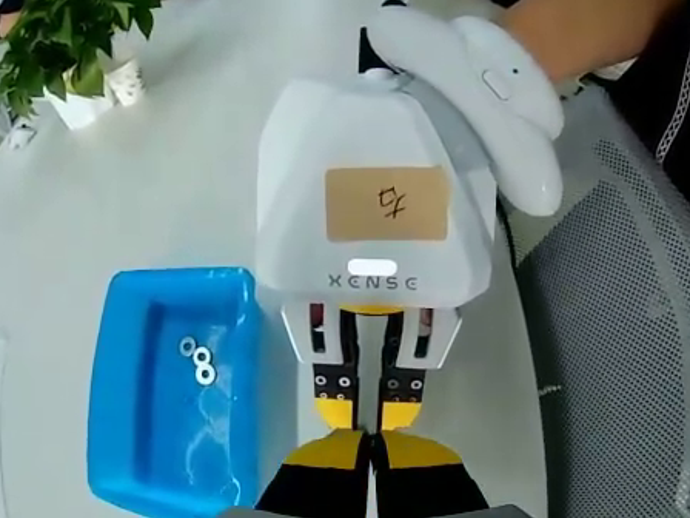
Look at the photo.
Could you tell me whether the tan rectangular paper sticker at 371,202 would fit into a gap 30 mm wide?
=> Yes
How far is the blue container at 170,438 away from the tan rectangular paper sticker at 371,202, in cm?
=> 23.5 cm
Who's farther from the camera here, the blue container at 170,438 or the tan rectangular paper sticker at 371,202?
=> The blue container
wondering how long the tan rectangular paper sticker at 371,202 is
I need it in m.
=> 0.026 m
